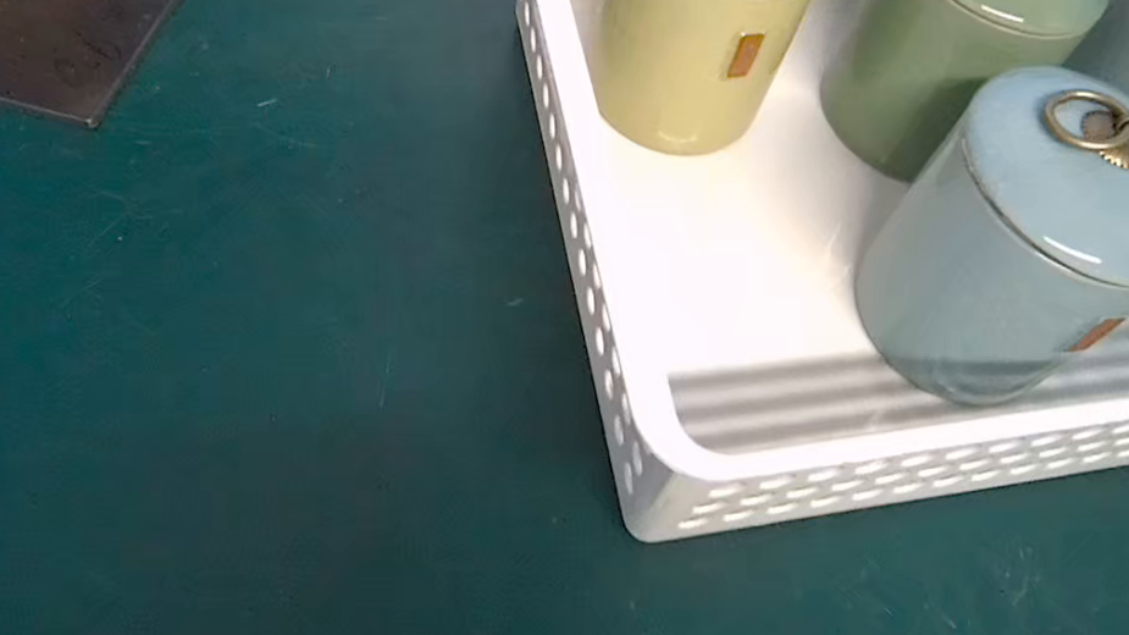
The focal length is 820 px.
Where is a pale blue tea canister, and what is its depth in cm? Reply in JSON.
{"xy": [1050, 220], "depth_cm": 22.9}
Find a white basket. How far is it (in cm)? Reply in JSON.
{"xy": [765, 424], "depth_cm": 28.1}
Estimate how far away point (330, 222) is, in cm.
29.8
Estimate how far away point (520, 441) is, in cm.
26.7
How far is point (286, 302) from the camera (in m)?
0.28
